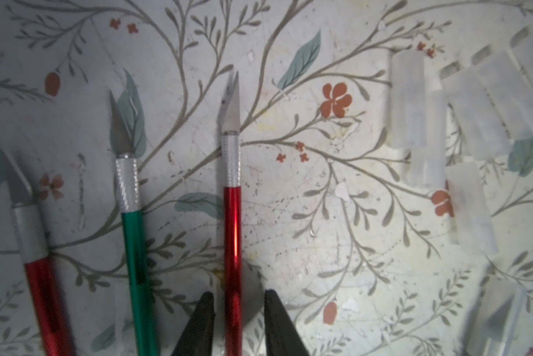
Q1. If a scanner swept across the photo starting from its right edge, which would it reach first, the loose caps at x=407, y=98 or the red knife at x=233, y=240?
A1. The loose caps.

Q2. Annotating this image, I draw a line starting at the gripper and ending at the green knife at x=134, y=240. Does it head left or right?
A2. Left.

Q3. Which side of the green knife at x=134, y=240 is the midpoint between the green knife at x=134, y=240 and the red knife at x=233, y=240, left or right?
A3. Right.

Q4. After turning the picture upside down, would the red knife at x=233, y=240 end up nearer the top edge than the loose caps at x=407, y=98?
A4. Yes.

